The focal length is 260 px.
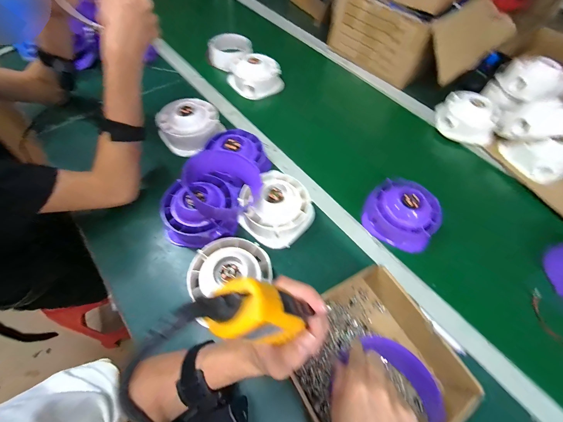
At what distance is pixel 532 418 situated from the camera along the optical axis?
0.369 m

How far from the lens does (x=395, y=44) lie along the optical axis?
29.16 inches

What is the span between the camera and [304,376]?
1.227ft

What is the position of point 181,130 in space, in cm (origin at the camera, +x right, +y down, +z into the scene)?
(-22.3, -18.1, 57.2)

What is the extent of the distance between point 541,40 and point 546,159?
4.637ft

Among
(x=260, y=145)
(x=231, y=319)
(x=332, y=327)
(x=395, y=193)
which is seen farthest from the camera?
(x=260, y=145)

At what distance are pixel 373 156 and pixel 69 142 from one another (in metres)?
0.977

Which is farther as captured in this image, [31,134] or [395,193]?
[31,134]

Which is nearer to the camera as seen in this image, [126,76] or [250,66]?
[126,76]

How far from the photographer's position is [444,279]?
0.776 meters

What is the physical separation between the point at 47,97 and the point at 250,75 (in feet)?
1.667

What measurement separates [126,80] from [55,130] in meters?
0.394

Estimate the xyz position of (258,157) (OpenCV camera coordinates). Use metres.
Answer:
(-0.048, -0.111, 0.536)

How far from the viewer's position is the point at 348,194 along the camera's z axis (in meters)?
1.059

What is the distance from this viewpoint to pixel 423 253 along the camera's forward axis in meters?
0.836

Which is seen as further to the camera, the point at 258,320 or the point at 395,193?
the point at 395,193

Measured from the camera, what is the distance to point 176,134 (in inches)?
22.66

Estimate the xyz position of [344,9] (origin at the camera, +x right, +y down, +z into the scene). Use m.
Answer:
(0.184, -0.590, 0.747)

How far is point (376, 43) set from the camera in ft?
2.541

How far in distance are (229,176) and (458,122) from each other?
1.958 feet

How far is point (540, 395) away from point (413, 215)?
319 millimetres

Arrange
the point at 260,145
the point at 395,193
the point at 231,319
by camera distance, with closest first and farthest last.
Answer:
1. the point at 231,319
2. the point at 395,193
3. the point at 260,145

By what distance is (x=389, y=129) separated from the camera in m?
0.929
